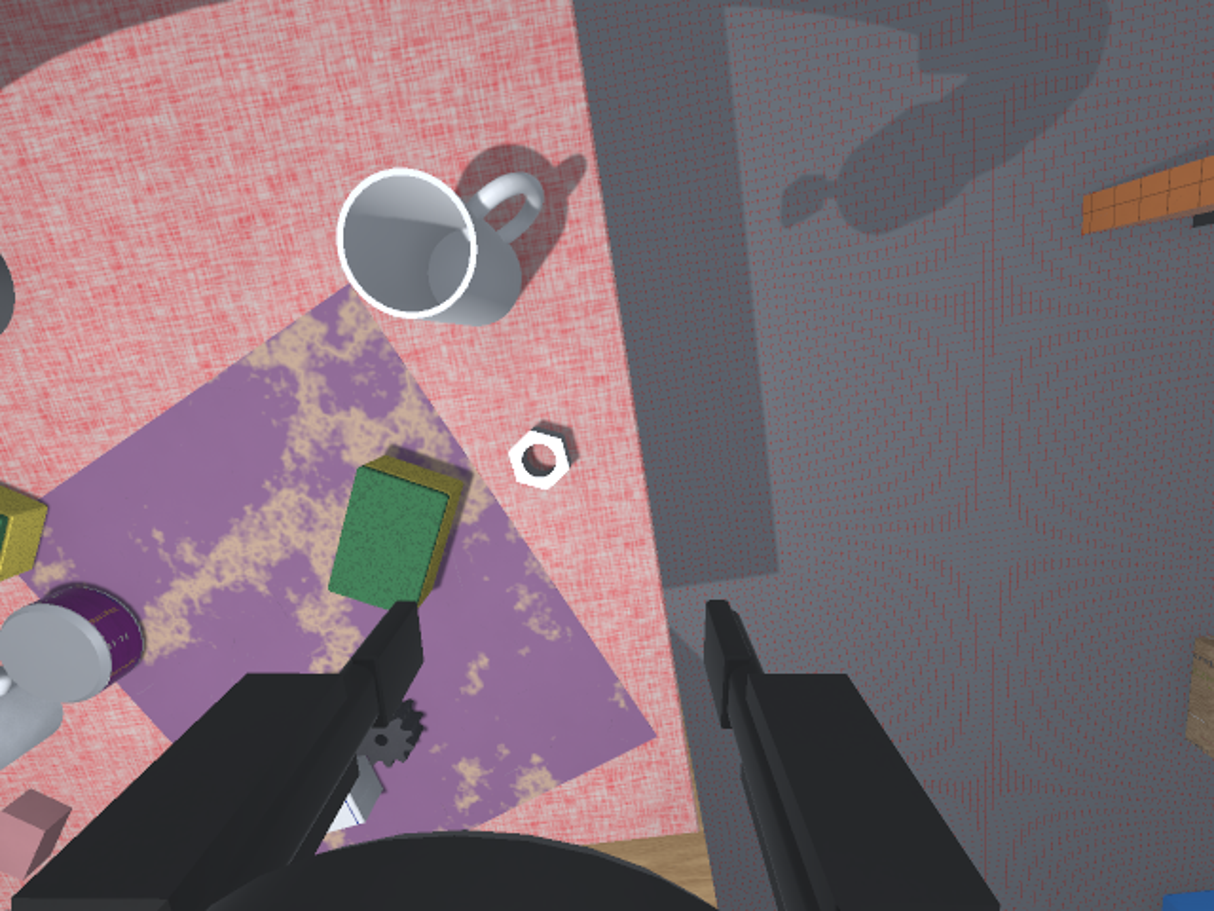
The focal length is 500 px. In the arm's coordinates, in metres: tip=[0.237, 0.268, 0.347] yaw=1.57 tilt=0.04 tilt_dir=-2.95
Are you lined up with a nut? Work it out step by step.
Nut: at (533, 473)
Spot straight below the gripper: (599, 434)
Error right in the picture ≈ -0.047 m
Error up in the picture ≈ -0.026 m
Picture right, in the arm's axes = (cos(yaw), sin(yaw)) = (cos(1.57), sin(1.57)) = (0.001, 1.000)
Picture up, in the arm's axes = (-sin(yaw), cos(yaw)) = (-1.000, 0.001)
Move = error right × picture right + error up × picture up = -0.047 × (0.001, 1.000) + (-0.026) × (-1.000, 0.001) = (0.026, -0.047) m
Target = tip + move = (0.237, 0.268) + (0.026, -0.047) = (0.263, 0.221) m
Distance to move = √(0.026² + (-0.047)²) = 0.054 m
Lined up (within 0.02 m)? 0.054 ≥ 0.02, so no
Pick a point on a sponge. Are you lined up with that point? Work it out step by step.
Sponge: at (393, 532)
Spot straight below the gripper: (599, 434)
Error right in the picture ≈ -0.142 m
Error up in the picture ≈ -0.061 m
Picture right, in the arm's axes = (cos(yaw), sin(yaw)) = (cos(1.57), sin(1.57)) = (0.001, 1.000)
Picture up, in the arm's axes = (-sin(yaw), cos(yaw)) = (-1.000, 0.001)
Move = error right × picture right + error up × picture up = -0.142 × (0.001, 1.000) + (-0.061) × (-1.000, 0.001) = (0.061, -0.142) m
Target = tip + move = (0.237, 0.268) + (0.061, -0.142) = (0.298, 0.126) m
Distance to move = √(0.061² + (-0.142)²) = 0.155 m
Lined up (within 0.02 m)? 0.155 ≥ 0.02, so no
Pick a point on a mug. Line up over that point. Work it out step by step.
Mug: at (431, 245)
Spot straight below the gripper: (599, 434)
Error right in the picture ≈ -0.109 m
Error up in the picture ≈ 0.129 m
Picture right, in the arm's axes = (cos(yaw), sin(yaw)) = (cos(1.57), sin(1.57)) = (0.001, 1.000)
Picture up, in the arm's axes = (-sin(yaw), cos(yaw)) = (-1.000, 0.001)
Move = error right × picture right + error up × picture up = -0.109 × (0.001, 1.000) + 0.129 × (-1.000, 0.001) = (-0.129, -0.109) m
Target = tip + move = (0.237, 0.268) + (-0.129, -0.109) = (0.108, 0.159) m
Distance to move = √((-0.129)² + (-0.109)²) = 0.169 m
Already lined up (within 0.02 m)? 0.169 ≥ 0.02, so no
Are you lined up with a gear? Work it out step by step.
Gear: at (393, 737)
Spot straight below the gripper: (599, 434)
Error right in the picture ≈ -0.168 m
Error up in the picture ≈ -0.243 m
Picture right, in the arm's axes = (cos(yaw), sin(yaw)) = (cos(1.57), sin(1.57)) = (0.001, 1.000)
Picture up, in the arm's axes = (-sin(yaw), cos(yaw)) = (-1.000, 0.001)
Move = error right × picture right + error up × picture up = -0.168 × (0.001, 1.000) + (-0.243) × (-1.000, 0.001) = (0.243, -0.168) m
Target = tip + move = (0.237, 0.268) + (0.243, -0.168) = (0.480, 0.100) m
Distance to move = √(0.243² + (-0.168)²) = 0.295 m
Lined up (within 0.02 m)? 0.295 ≥ 0.02, so no
